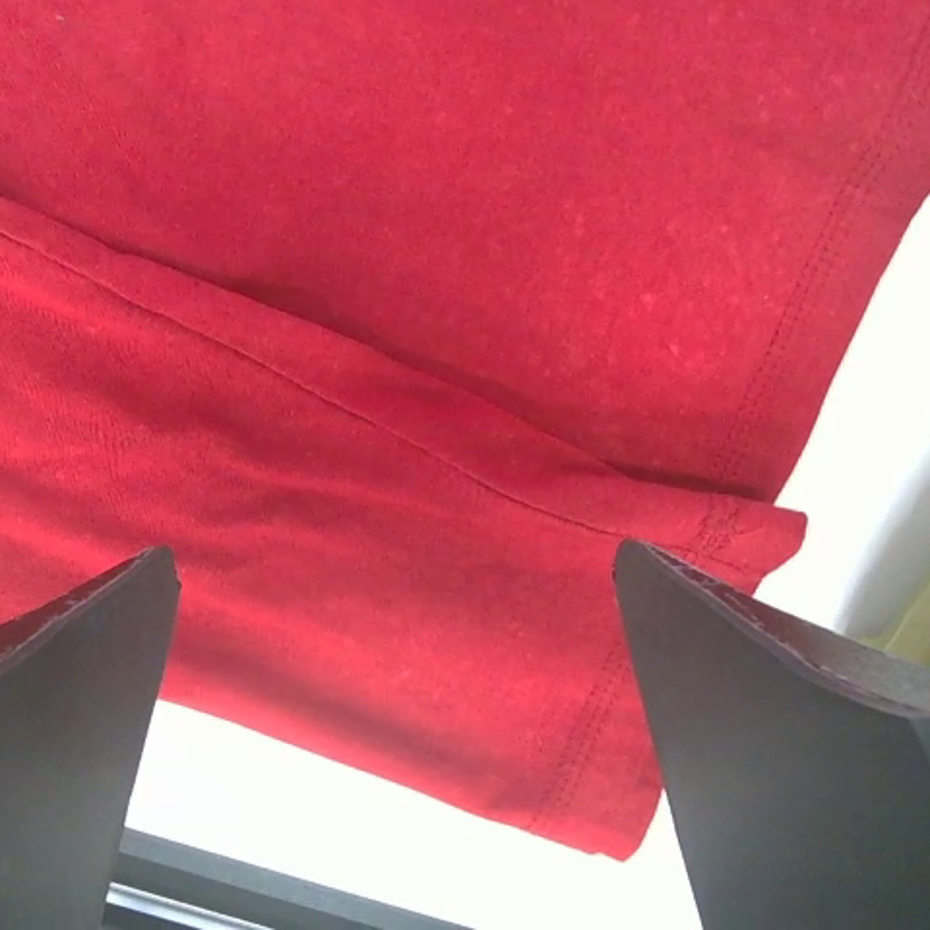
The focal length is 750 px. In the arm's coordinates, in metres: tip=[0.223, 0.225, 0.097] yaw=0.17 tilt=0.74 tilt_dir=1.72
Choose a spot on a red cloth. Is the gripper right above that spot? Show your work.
Red cloth: at (607, 223)
Going straight down, the gripper lands at: (389, 512)
Gap right in the image: about 0.063 m
Gap up in the image: about 0.084 m
Image right, in the arm's axes = (cos(yaw), sin(yaw)) = (cos(0.17), sin(0.17)) = (0.986, 0.169)
Image up, in the arm's axes = (-sin(yaw), cos(yaw)) = (-0.169, 0.986)
Move = gap right * image right + gap up * image up = 0.063 * (0.986, 0.169) + 0.084 * (-0.169, 0.986) = (0.048, 0.093) m
Goal = tip + move = (0.223, 0.225) + (0.048, 0.093) = (0.271, 0.318) m
Distance to move = sqrt(0.048^2 + 0.093^2) = 0.105 m
Lined up (within 0.02 m)? 0.105 >= 0.02, so no
